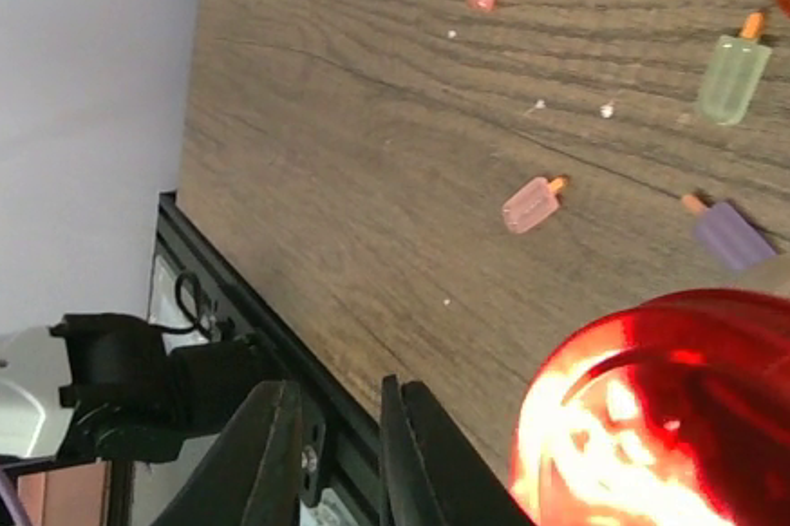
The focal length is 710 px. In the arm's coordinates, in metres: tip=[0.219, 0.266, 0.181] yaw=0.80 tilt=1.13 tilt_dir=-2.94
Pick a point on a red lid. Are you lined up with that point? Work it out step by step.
Red lid: pixel (711, 452)
Going straight down, the gripper lands at: (540, 393)
Error right in the picture ~ 0.028 m
Error up in the picture ~ -0.002 m
Picture right, in the arm's axes = (cos(yaw), sin(yaw)) = (cos(0.80), sin(0.80)) = (0.697, 0.717)
Picture up, in the arm's axes = (-sin(yaw), cos(yaw)) = (-0.717, 0.697)
Move = error right * picture right + error up * picture up = 0.028 * (0.697, 0.717) + (-0.002) * (-0.717, 0.697) = (0.021, 0.019) m
New position = tip + move = (0.219, 0.266) + (0.021, 0.019) = (0.240, 0.285) m
Distance to move = sqrt(0.021**2 + 0.019**2) = 0.028 m
Lined up (within 0.02 m)? 0.028 >= 0.02, so no
